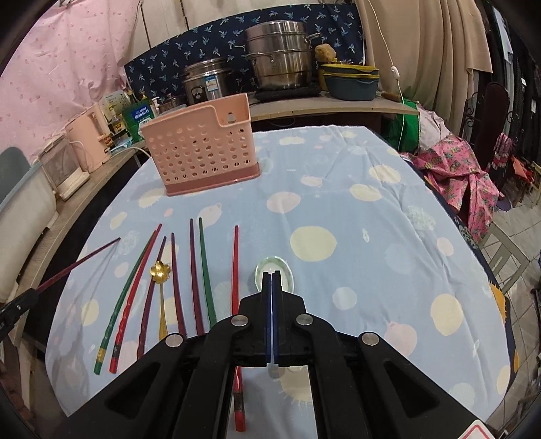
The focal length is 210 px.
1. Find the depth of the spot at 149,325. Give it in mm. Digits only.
187
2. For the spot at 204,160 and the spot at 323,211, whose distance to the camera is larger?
spot at 204,160
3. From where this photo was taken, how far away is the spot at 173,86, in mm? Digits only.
979
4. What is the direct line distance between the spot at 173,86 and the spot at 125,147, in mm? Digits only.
637
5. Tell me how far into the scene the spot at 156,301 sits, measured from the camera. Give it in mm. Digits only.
211
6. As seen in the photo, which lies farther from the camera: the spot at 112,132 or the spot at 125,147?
spot at 112,132
